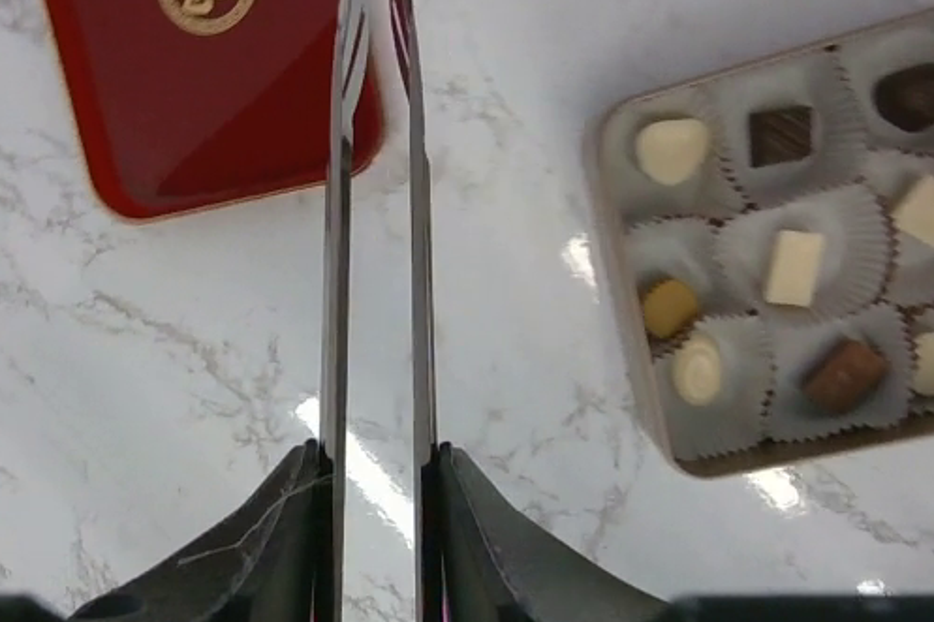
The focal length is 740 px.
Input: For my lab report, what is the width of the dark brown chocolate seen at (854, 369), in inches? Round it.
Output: 1 inch.
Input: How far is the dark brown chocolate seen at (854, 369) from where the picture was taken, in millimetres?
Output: 367 millimetres.
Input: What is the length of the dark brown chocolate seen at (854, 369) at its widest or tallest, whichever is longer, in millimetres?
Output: 38 millimetres.
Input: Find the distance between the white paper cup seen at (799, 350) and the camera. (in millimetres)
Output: 373 millimetres.
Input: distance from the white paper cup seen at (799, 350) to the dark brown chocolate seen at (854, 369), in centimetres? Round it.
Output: 3 centimetres.
